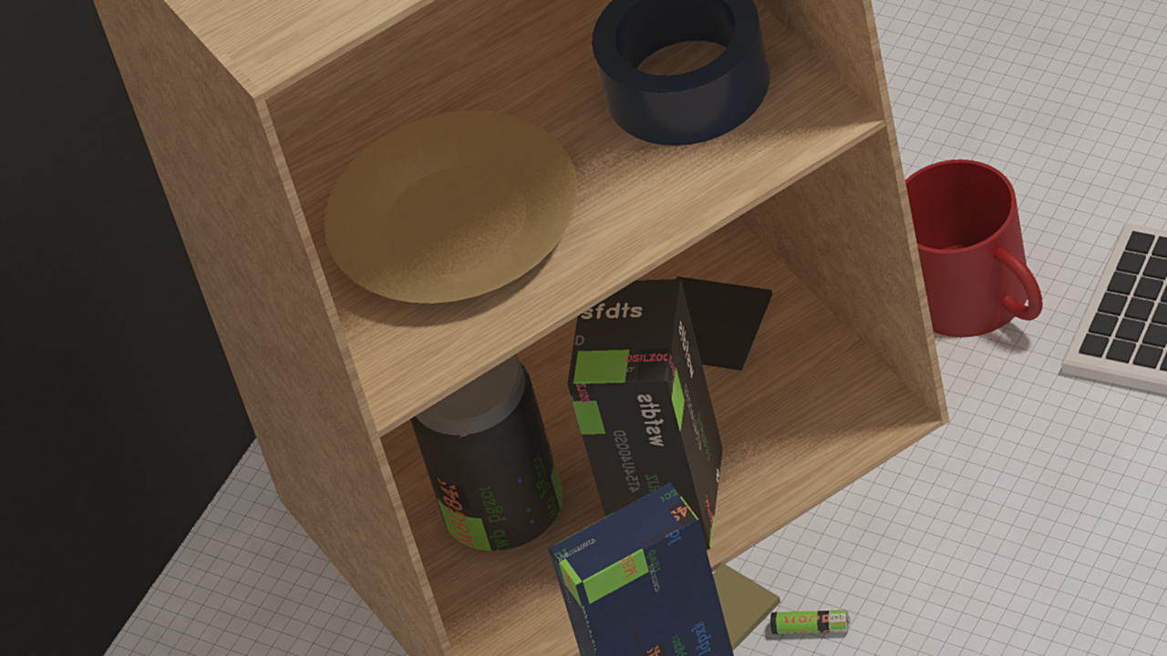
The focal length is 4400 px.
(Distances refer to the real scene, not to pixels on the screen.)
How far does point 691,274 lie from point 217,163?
22.23 inches

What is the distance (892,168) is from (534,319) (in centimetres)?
26.0

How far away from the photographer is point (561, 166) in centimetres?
272.5

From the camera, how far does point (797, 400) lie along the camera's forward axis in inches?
117.19

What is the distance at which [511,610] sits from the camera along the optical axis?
290.3 centimetres

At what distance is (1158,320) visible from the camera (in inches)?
116.16

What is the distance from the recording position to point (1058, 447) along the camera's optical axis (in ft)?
9.569

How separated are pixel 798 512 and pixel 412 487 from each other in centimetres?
26.9

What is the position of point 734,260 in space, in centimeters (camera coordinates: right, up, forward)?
(10.5, 4.7, 307.0)

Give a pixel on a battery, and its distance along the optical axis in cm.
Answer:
(810, 621), 284.3 cm

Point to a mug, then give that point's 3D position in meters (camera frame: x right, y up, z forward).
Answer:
(971, 248), at (0.258, 0.053, 2.929)

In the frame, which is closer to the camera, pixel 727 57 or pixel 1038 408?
pixel 727 57

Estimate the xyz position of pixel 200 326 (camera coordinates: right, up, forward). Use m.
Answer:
(-0.305, 0.001, 3.494)

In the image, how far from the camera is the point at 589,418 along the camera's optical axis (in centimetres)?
281.4

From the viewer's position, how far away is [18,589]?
132.33 inches

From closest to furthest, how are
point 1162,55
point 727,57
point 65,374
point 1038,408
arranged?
point 727,57
point 1038,408
point 1162,55
point 65,374

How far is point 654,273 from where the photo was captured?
10.091 feet

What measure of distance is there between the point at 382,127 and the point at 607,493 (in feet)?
0.938

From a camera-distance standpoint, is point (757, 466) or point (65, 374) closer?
point (757, 466)
